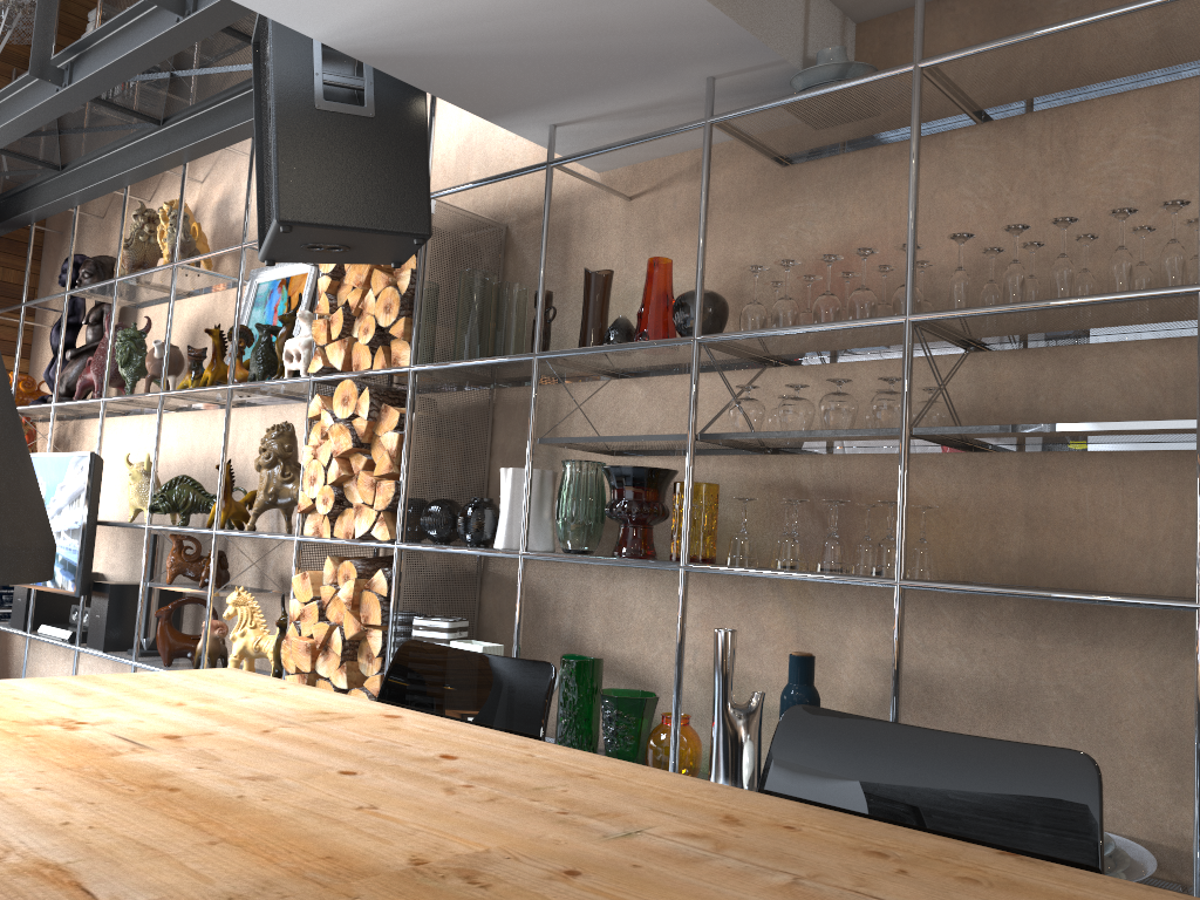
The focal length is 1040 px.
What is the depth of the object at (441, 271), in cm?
354.9
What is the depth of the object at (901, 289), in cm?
236.6
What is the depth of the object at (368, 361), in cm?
374.5
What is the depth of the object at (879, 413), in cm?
253.9
